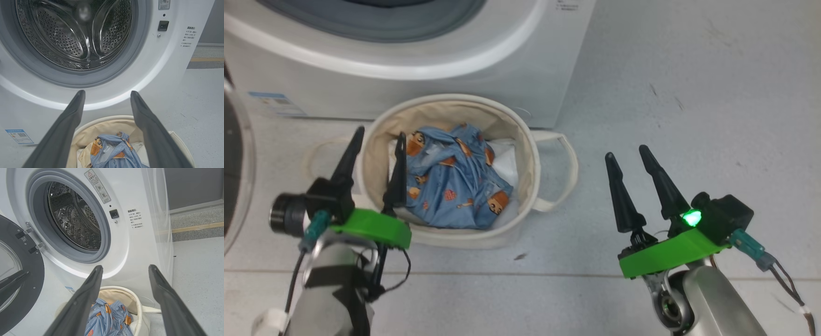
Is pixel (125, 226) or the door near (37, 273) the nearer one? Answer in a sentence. Of pixel (125, 226) and the door near (37, 273), the one in front from the camera's view is pixel (125, 226).
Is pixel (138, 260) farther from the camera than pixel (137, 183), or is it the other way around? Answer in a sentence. Looking at pixel (138, 260) and pixel (137, 183), the one further back is pixel (138, 260).
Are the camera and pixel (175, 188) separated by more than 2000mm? No.
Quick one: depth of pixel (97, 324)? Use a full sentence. The distance between the camera and pixel (97, 324) comes out to 360mm.
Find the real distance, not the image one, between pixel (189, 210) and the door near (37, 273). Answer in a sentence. Pixel (189, 210) and the door near (37, 273) sit about 1179mm from each other.
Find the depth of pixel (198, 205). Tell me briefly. The estimated depth of pixel (198, 205) from the camera is 920mm.
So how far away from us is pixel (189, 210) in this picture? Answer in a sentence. From where the picture was taken, pixel (189, 210) is about 941mm away.
